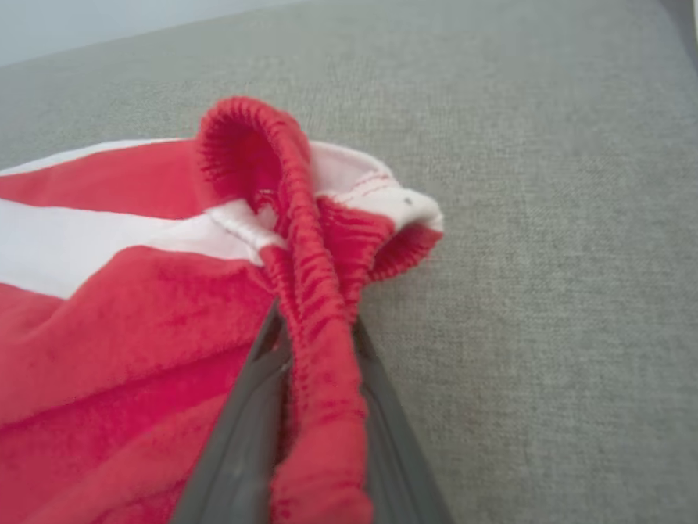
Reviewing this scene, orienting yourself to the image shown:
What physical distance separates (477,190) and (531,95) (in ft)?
0.170

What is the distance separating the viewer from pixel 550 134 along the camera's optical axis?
133mm

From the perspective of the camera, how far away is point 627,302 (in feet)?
0.335

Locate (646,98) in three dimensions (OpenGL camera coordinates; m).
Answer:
(0.105, 0.058, -0.138)

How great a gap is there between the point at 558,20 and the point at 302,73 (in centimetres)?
11.6

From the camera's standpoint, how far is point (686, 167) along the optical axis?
4.76 inches

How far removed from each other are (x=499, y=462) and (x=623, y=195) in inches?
3.41

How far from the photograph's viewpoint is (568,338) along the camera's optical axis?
99 mm

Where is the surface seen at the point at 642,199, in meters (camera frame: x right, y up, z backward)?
(0.087, 0.018, -0.116)

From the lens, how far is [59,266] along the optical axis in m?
0.122

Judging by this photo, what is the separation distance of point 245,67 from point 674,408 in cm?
19.5

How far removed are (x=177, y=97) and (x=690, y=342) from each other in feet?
0.656

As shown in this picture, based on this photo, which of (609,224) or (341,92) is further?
(341,92)

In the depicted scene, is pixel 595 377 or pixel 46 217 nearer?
pixel 595 377

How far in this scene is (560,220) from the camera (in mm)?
116

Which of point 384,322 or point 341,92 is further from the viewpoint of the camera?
point 341,92

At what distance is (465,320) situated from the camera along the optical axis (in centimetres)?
10.3

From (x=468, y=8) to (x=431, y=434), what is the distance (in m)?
0.192

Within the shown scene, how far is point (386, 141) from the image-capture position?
138mm

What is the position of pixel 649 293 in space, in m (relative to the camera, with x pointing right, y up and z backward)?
(0.078, -0.008, -0.102)

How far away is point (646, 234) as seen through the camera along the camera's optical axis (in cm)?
11.1
